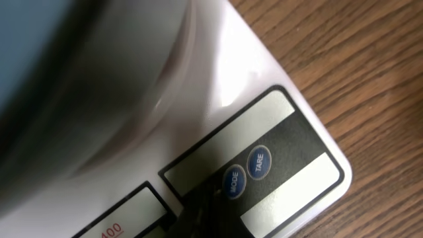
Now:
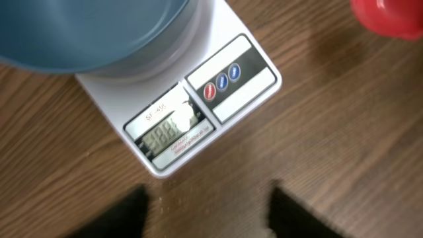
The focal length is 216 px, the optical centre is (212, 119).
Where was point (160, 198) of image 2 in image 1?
out of view
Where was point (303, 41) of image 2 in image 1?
[384, 92]
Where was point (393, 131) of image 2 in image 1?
out of view
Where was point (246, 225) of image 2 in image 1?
out of view
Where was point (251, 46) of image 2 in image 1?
[294, 111]
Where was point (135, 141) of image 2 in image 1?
out of view
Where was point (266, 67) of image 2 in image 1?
[323, 152]
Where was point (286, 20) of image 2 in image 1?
[352, 52]
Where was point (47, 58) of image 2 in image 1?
out of view
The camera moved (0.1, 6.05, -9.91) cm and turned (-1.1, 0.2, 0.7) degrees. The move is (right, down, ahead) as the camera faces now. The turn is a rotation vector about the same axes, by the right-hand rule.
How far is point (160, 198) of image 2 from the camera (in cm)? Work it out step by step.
Same point in image 1: out of view, so can't triangulate
Depth ≈ 21.4 cm
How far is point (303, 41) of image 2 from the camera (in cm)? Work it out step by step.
Same point in image 1: (384, 92)
Lens distortion: small
Corrected for the turn = (384, 92) rotated by (1.1, -0.2, -0.7) degrees = (383, 86)
Shift in x = 383 - 303 = 80 px
Pixels from centre = 383 - 212 = 171 px
Depth = (focal length * move right - pixels from centre * move ahead) / shift = (216 * 0.1 - 171 * (-9.91)) / 80 = (21.6 - (-1694.61)) / 80 = 1716.21 / 80 = 21.5 cm
